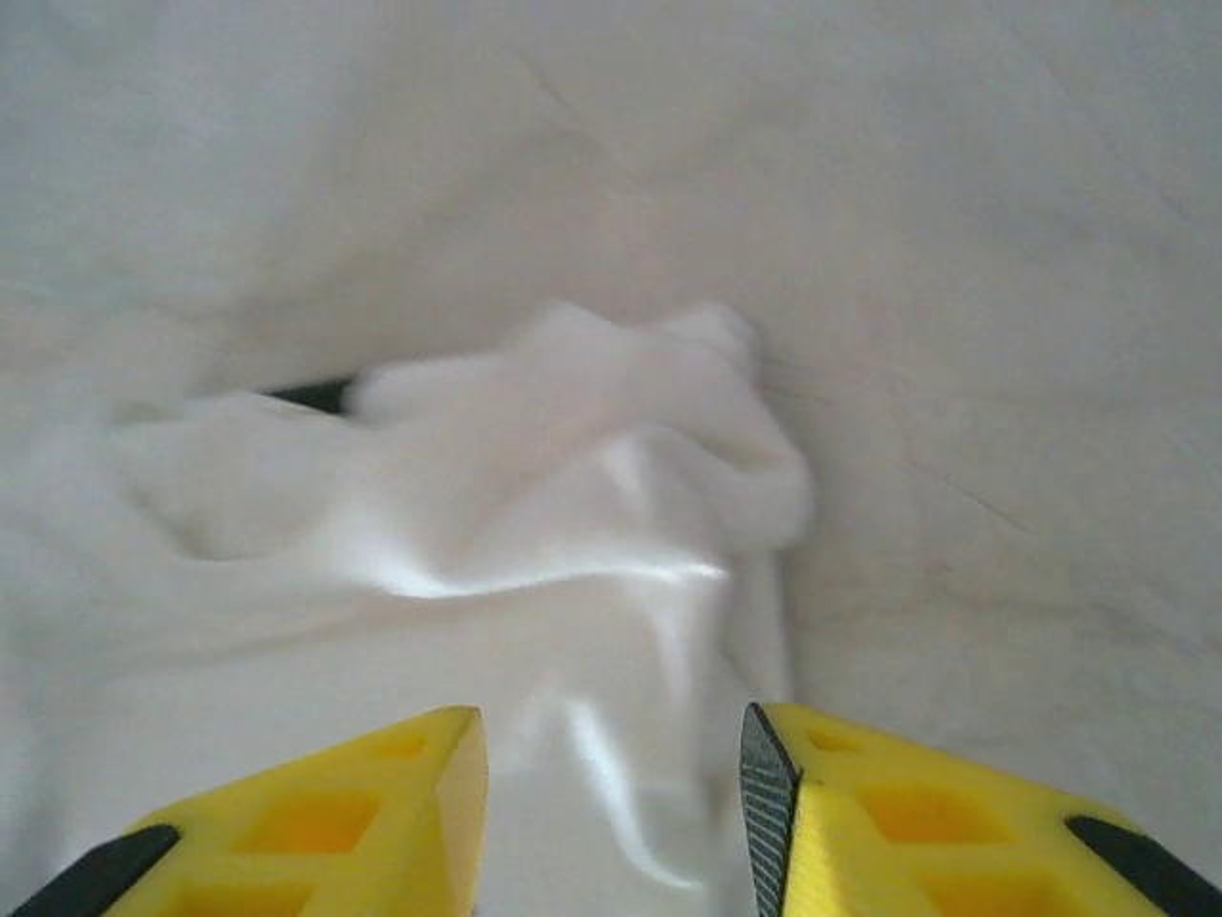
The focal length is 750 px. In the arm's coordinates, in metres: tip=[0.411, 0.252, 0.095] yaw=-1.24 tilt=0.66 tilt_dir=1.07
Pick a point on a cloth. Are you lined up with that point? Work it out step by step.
Cloth: at (537, 526)
Going straight down, the gripper lands at: (784, 624)
Gap right in the picture: about -0.045 m
Gap up in the picture: about 0.022 m
Picture right, in the arm's axes = (cos(yaw), sin(yaw)) = (cos(-1.24), sin(-1.24)) = (0.325, -0.946)
Picture up, in the arm's axes = (-sin(yaw), cos(yaw)) = (0.946, 0.325)
Move = gap right * picture right + gap up * picture up = -0.045 * (0.325, -0.946) + 0.022 * (0.946, 0.325) = (0.006, 0.050) m
Goal = tip + move = (0.411, 0.252) + (0.006, 0.050) = (0.417, 0.302) m
Distance to move = sqrt(0.006^2 + 0.050^2) = 0.050 m
Lined up (within 0.02 m)? 0.050 >= 0.02, so no
